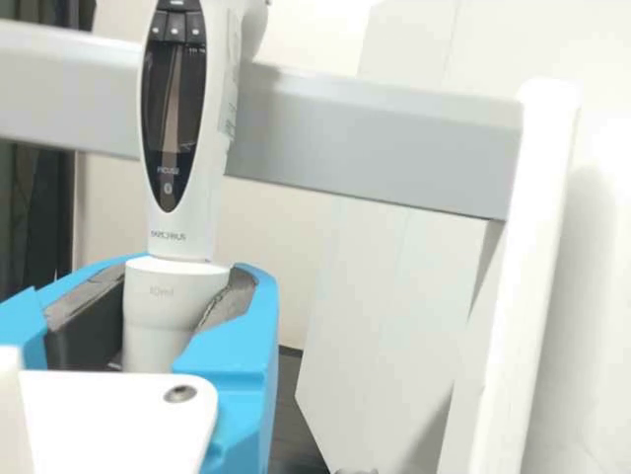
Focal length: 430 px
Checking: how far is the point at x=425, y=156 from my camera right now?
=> 0.181 meters
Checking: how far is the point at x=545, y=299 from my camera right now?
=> 0.173 meters
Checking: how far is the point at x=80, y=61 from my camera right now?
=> 0.190 meters
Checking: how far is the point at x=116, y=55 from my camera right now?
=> 0.189 meters
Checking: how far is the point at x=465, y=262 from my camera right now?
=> 0.265 meters
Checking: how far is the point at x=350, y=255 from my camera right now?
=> 0.421 meters
